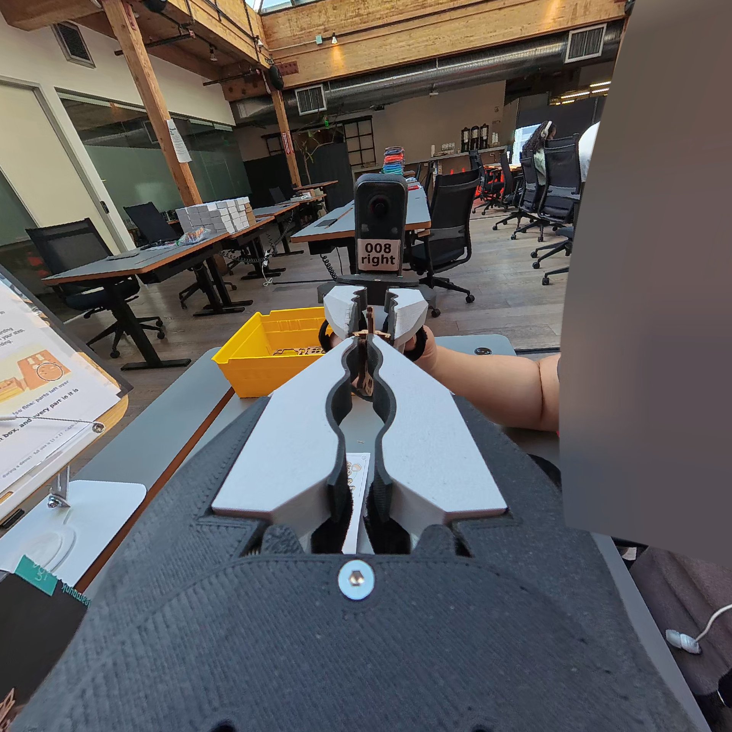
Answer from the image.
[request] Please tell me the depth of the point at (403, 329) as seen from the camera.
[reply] 16.5 centimeters
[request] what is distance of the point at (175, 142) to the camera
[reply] 374.9 centimeters
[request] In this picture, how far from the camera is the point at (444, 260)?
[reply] 238.6 centimeters
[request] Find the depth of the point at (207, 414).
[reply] 59.4 centimeters
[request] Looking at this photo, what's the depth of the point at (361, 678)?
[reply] 4.1 centimeters
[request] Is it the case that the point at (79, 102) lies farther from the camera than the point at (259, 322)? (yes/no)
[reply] yes
